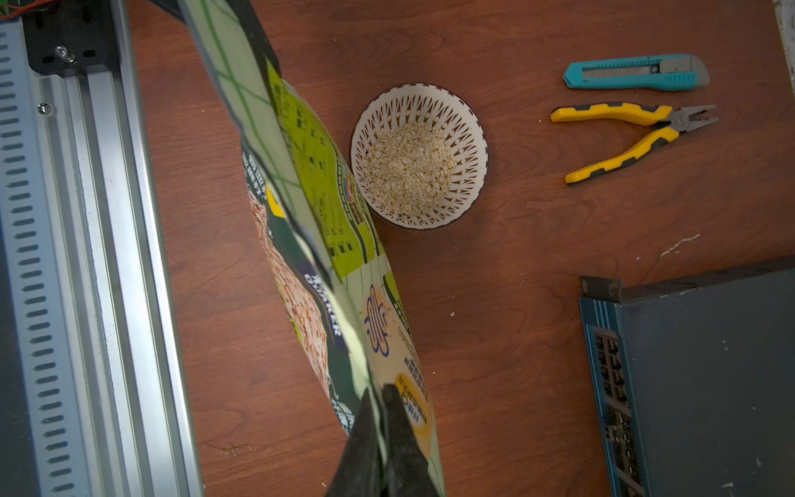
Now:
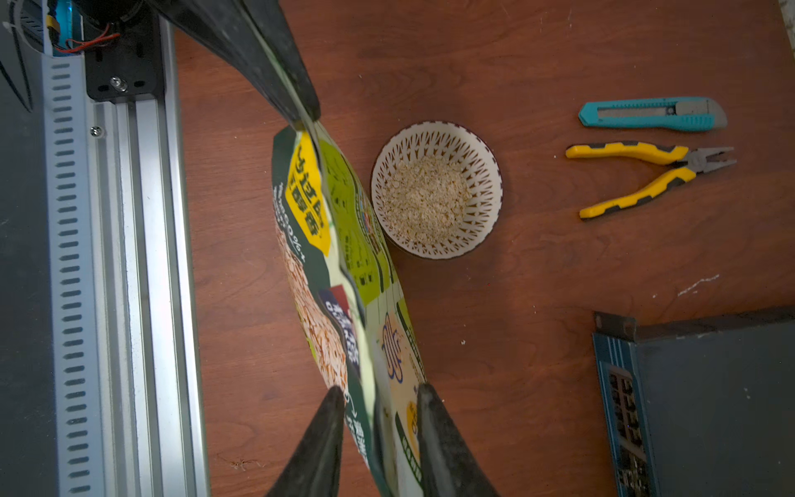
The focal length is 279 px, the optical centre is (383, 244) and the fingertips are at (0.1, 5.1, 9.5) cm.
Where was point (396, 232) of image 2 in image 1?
[380, 204]
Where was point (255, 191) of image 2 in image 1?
[228, 169]
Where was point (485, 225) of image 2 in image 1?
[471, 192]
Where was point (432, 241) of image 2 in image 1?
[417, 212]
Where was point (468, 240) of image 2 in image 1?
[453, 209]
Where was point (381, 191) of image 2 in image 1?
[361, 162]
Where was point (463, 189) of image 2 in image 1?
[448, 156]
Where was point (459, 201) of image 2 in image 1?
[444, 170]
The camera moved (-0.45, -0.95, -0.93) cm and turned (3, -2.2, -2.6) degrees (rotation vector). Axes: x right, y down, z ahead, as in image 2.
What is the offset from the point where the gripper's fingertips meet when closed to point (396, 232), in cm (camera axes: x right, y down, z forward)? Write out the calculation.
In image 1: (380, 204)
Lens distortion: small, but non-square pixels can throw off triangulation
Estimated depth ≈ 25.9 cm
Right of the camera = (x - centre x) × depth / focal length = (396 - 383) × 25.9 / 279 = 1.2 cm
Down from the camera = (y - centre y) × depth / focal length = (232 - 244) × 25.9 / 279 = -1.1 cm
From the fingertips = (right, down, depth) - fingertips = (1.2, -1.1, 25.9) - (0.1, 5.1, 9.5) = (1.1, -6.2, 16.4) cm
Would closing now pinch that exact spot? no
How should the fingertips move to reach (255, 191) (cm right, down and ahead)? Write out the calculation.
In image 1: (228, 169)
Lens distortion: small, but non-square pixels can throw off triangulation
Estimated depth ≈ 28.8 cm
Right of the camera ≈ -13.2 cm
Down from the camera ≈ -5.1 cm
From the fingertips = (right, down, depth) - fingertips = (-13.2, -5.1, 28.8) - (0.1, 5.1, 9.5) = (-13.3, -10.2, 19.3) cm
Would closing now pinch that exact spot? no
